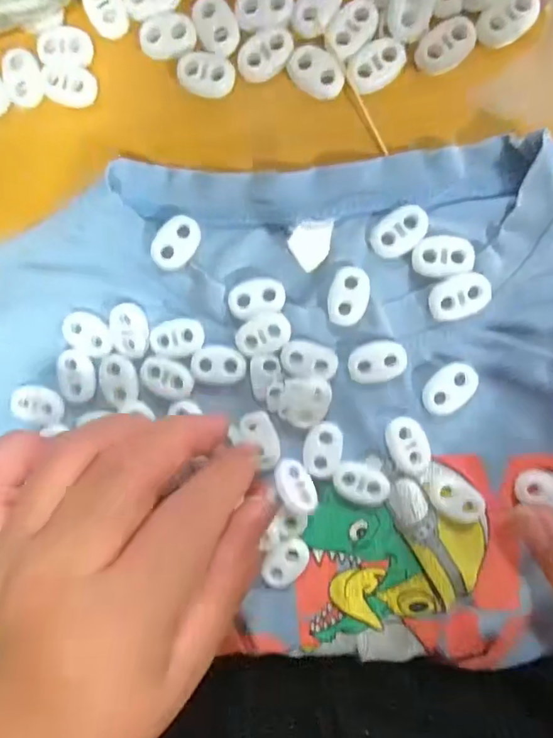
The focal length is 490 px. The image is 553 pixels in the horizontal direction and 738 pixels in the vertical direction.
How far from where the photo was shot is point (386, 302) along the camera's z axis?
18.9 cm

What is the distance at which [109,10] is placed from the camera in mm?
188

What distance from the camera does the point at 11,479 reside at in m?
0.155

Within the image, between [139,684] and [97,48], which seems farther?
[97,48]

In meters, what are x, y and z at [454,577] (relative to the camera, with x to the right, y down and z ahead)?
(0.069, 0.081, 0.190)

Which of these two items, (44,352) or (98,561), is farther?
(44,352)

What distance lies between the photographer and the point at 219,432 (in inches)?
6.96

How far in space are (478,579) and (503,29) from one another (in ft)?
0.674

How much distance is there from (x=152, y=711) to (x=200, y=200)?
178 millimetres

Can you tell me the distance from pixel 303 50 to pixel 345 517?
180 mm

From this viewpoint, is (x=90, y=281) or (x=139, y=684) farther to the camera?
(x=90, y=281)

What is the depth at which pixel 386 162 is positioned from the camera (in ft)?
0.605

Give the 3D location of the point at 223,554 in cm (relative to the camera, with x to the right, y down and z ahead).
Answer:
(-1.7, 6.0, 15.8)

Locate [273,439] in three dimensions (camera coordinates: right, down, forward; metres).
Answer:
(-0.001, 0.028, 0.191)

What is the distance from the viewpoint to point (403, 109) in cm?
18.4

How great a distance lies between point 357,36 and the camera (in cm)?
17.9

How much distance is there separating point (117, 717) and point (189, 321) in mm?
132

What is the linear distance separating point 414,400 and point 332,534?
6.5 centimetres

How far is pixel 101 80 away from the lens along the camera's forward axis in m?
0.192

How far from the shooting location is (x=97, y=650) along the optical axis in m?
0.134

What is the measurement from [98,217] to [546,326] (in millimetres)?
176
